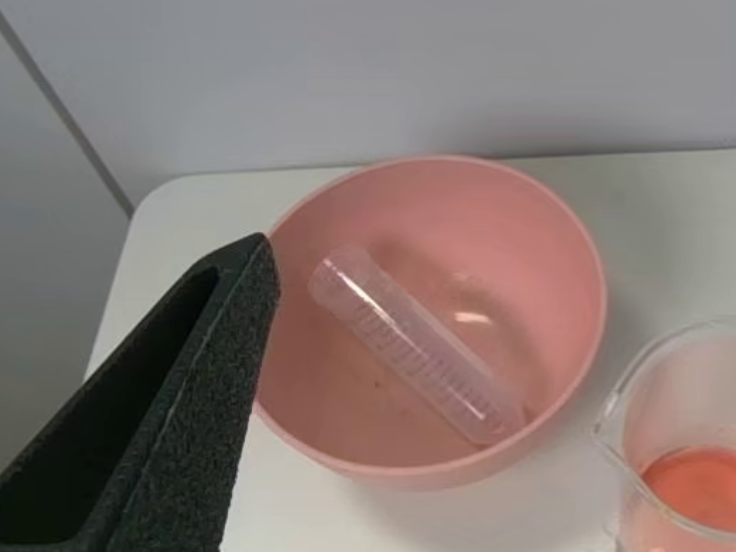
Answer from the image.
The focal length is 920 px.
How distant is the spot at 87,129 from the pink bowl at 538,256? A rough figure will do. 25 centimetres
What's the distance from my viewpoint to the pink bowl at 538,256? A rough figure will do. 40 centimetres
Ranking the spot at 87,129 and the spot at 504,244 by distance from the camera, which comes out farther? the spot at 87,129
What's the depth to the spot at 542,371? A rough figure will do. 41 centimetres
